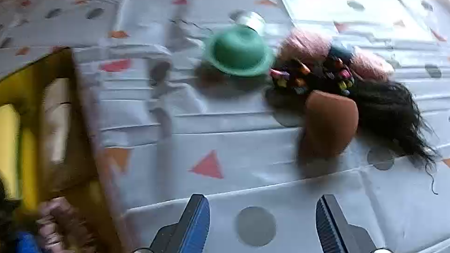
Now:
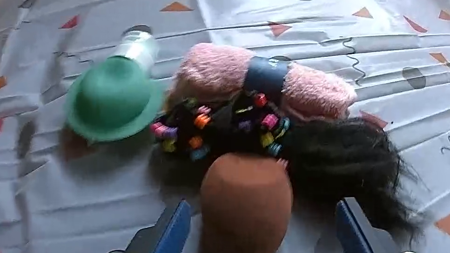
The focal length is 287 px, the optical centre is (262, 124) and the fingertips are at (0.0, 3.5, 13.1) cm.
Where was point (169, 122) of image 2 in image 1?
[284, 69]
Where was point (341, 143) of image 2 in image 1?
[384, 93]
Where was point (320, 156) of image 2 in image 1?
[372, 99]
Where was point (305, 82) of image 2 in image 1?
[364, 58]
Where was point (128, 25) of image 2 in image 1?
[231, 9]
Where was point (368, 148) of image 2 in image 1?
[401, 99]
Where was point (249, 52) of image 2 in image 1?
[329, 37]
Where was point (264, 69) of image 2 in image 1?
[339, 47]
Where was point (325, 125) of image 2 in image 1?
[374, 84]
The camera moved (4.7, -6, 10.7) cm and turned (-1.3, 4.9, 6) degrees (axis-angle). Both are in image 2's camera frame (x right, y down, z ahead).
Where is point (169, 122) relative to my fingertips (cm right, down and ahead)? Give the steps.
Match in image 1: (284, 69)
Lens distortion: small
Corrected for the turn = (284, 69) rotated by (1.3, -4.9, -6) degrees = (253, 62)
Disparity in x = 253 - 169 = 84 px
Pixels from centre = 253 - 262 = -9 px
Depth = (focal length * move right - pixels from centre * move ahead) / disparity = (287 * 4.7 - (-9) * 10.7) / 84 = (1348.9 - (-96.3)) / 84 = 1445.2 / 84 = 17.2 cm
Right of the camera: about -5.8 cm
Down from the camera: about -0.2 cm
From the fingertips = (right, down, depth) - fingertips = (-5.8, -0.2, 17.2) - (0.0, 3.5, 13.1) = (-5.8, -3.7, 4.1) cm
Between the fingers? no
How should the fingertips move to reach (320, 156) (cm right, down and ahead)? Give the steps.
Match in image 1: (372, 99)
Lens distortion: small
Corrected for the turn = (372, 99) rotated by (1.3, -4.9, -6) degrees = (342, 83)
Disparity in y = 83 - 156 = -73 px
Pixels from centre = 83 - 124 = -41 px
Depth = (focal length * move down - pixels from centre * move ahead) / disparity = (287 * (-6) - (-41) * 10.7) / (-73) = (-1722 - (-438.7)) / (-73) = -1283.3 / (-73) = 17.6 cm
Right of the camera = (x - centre x) * depth / focal length = (320 - 262) * 17.6 / 287 = 3.6 cm
Down from the camera = (y - centre y) * depth / focal length = (156 - 124) * 17.6 / 287 = 2.0 cm
From the fingertips = (right, down, depth) - fingertips = (3.6, 2.0, 17.6) - (0.0, 3.5, 13.1) = (3.6, -1.5, 4.5) cm
Between the fingers? no
